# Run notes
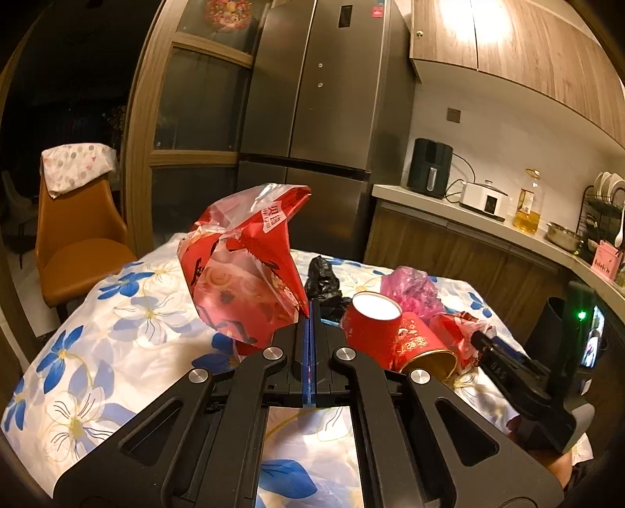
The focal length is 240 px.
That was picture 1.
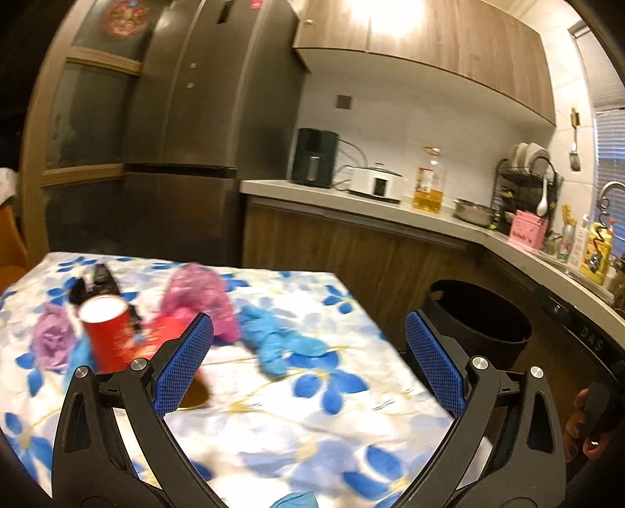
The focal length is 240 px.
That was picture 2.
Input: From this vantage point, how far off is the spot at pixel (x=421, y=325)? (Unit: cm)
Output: The spot at pixel (x=421, y=325) sits about 9 cm away.
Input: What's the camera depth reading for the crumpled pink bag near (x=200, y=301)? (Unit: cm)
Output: 26 cm or so.
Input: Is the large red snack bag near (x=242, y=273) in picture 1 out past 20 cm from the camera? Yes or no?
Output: no
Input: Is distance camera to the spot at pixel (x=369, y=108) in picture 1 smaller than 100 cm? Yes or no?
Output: yes
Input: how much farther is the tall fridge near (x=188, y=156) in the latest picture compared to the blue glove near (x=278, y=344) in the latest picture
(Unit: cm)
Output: 55 cm more distance.
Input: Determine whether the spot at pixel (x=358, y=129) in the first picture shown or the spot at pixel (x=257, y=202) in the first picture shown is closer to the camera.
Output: the spot at pixel (x=257, y=202) in the first picture shown
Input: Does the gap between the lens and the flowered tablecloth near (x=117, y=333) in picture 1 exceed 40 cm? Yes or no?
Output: no
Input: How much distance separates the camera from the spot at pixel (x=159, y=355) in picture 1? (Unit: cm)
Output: The spot at pixel (x=159, y=355) in picture 1 sits about 19 cm away.
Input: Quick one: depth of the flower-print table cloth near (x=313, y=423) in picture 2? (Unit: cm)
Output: 19 cm.
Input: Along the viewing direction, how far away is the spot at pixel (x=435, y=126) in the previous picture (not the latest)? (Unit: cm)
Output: Depth: 119 cm.
